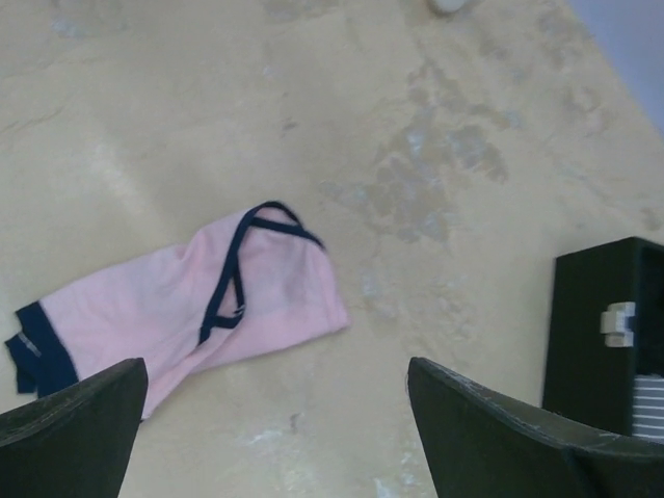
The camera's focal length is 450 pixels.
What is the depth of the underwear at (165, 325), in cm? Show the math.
Actual span ≈ 22.2 cm
Endpoints: (18, 388), (328, 257)
Span in the image = √((328 - 18)² + (388 - 257)²) = 337 px
Distance from the camera = focal length · actual span / span in the image = 450 · 22.2 / 337 = 29.6 cm
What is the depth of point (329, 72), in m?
0.384
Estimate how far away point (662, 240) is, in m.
0.410
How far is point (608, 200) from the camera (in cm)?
40.9
